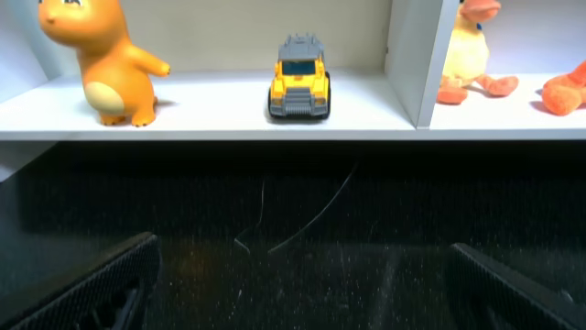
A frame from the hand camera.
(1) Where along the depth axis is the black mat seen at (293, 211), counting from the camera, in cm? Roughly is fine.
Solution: 33cm or so.
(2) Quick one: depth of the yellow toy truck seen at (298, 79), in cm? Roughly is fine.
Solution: Its depth is about 28cm.
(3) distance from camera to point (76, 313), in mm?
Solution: It's 64mm away.
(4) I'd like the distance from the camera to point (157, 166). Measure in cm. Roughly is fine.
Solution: Point (157, 166) sits about 42cm away.
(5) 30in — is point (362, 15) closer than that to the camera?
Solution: yes
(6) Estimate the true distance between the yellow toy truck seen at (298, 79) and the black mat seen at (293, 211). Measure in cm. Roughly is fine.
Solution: Estimated: 14cm.
